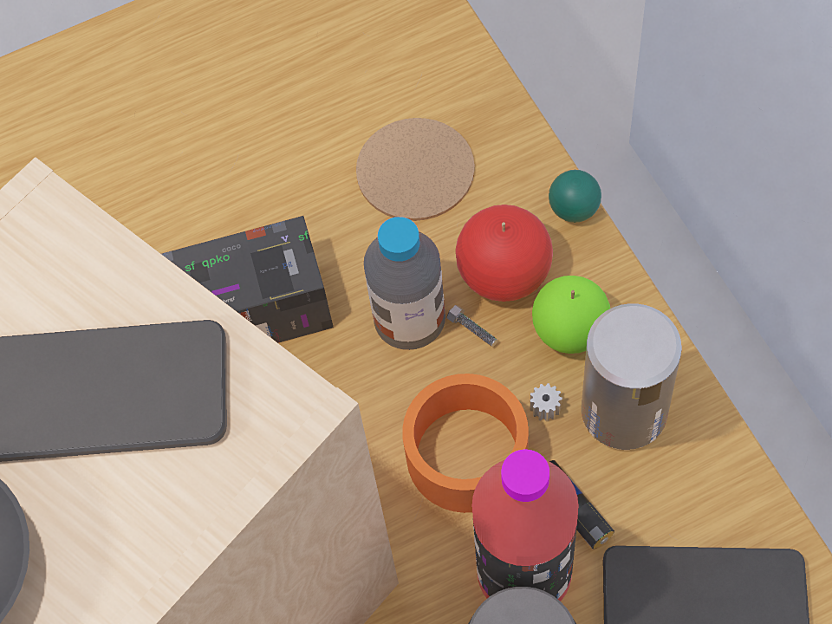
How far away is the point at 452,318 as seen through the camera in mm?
1240

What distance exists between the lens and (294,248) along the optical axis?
1.21m

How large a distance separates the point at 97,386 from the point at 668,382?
42.4 centimetres

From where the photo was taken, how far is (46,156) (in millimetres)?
1344

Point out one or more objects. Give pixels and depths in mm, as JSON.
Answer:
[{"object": "bolt", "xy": [471, 325], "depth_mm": 1236}, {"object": "ball", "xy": [575, 196], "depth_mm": 1249}]

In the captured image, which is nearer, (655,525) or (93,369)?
(93,369)

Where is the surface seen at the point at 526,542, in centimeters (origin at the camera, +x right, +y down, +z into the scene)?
(7.1, 14.8, 100.6)

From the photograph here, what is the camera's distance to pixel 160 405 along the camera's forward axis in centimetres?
85.9

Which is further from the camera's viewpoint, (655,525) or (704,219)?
(704,219)

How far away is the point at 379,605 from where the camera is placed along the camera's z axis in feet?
3.76

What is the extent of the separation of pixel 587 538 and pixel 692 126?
84.6 centimetres

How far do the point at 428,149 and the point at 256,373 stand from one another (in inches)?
19.22

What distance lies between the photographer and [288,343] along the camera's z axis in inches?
49.15

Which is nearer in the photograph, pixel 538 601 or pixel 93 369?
pixel 93 369

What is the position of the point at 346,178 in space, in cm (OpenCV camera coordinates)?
(-5.9, -11.2, 131.6)

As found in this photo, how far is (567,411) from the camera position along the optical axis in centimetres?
120.8

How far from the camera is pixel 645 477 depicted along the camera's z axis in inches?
46.43

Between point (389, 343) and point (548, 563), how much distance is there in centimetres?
27.1
